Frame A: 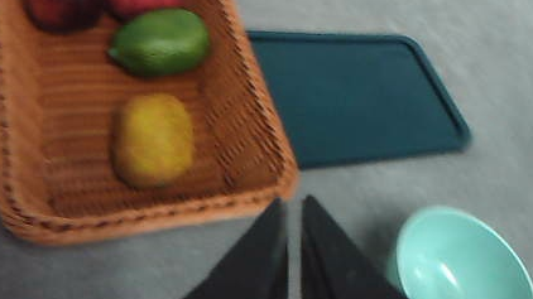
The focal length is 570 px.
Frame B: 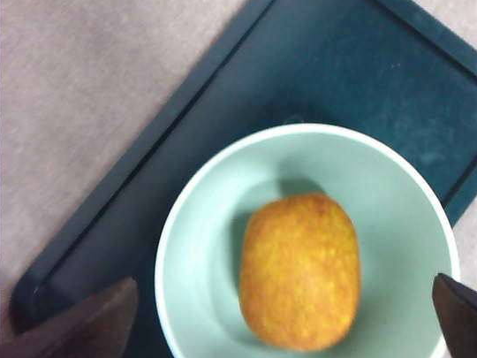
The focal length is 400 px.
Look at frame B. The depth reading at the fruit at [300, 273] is 6.7 inches.
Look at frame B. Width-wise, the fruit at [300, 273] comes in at 2.2 inches.
